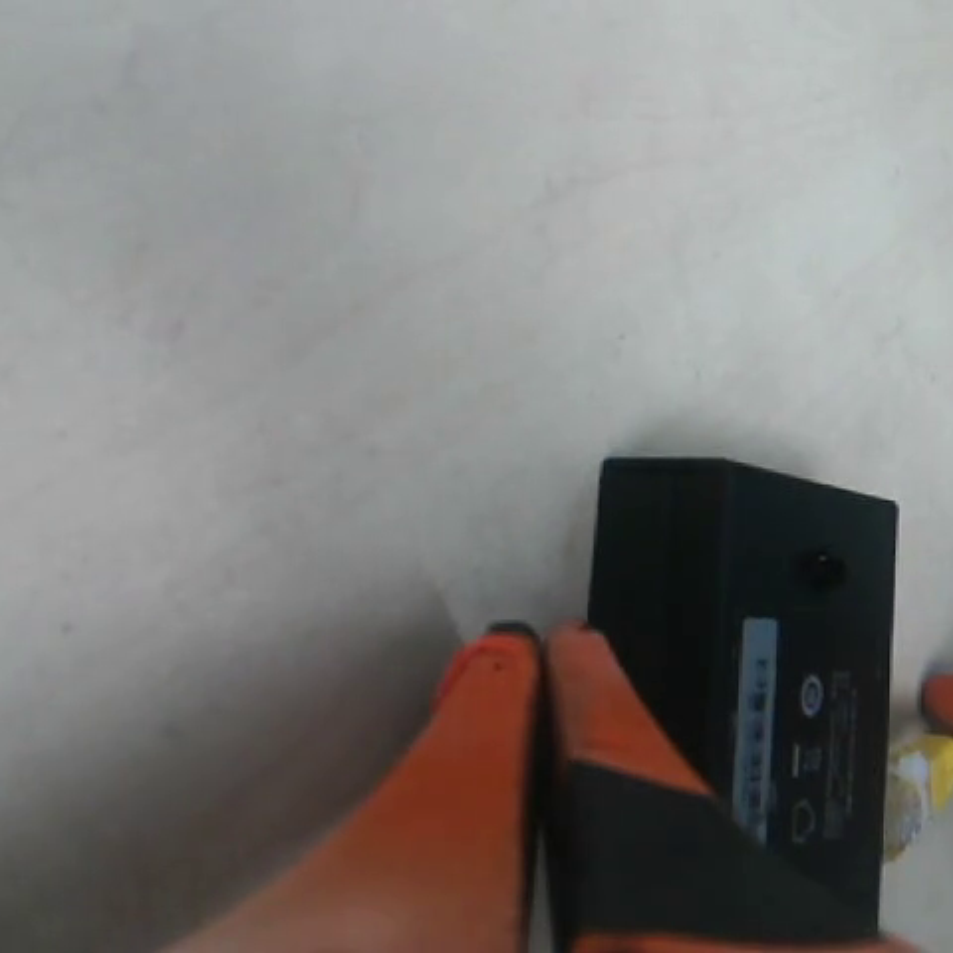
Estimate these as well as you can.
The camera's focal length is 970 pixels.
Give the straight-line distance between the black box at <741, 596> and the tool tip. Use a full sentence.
The black box at <741, 596> is located 3.2 centimeters from the end effector's fingertips.
